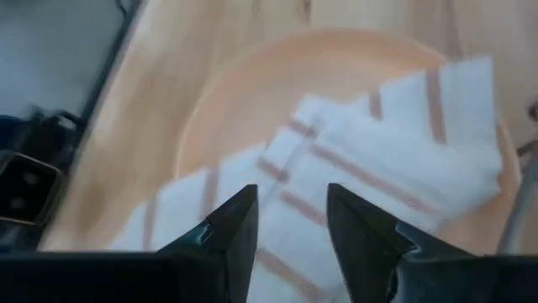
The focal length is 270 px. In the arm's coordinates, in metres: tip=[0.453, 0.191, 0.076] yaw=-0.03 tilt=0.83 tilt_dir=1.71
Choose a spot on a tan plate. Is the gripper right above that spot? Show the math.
Tan plate: pixel (331, 63)
Where the gripper would land: (302, 218)
Gap right in the image ≈ 0.029 m
Gap up in the image ≈ 0.131 m
Image right, in the arm's axes = (cos(yaw), sin(yaw)) = (cos(-0.03), sin(-0.03)) = (1.000, -0.030)
Image up, in the arm's axes = (-sin(yaw), cos(yaw)) = (0.030, 1.000)
Move = gap right × image right + gap up × image up = 0.029 × (1.000, -0.030) + 0.131 × (0.030, 1.000) = (0.033, 0.130) m
New position = tip + move = (0.453, 0.191) + (0.033, 0.130) = (0.486, 0.321) m
Distance to move = √(0.033² + 0.130²) = 0.134 m
Lined up (within 0.02 m)? 0.134 ≥ 0.02, so no
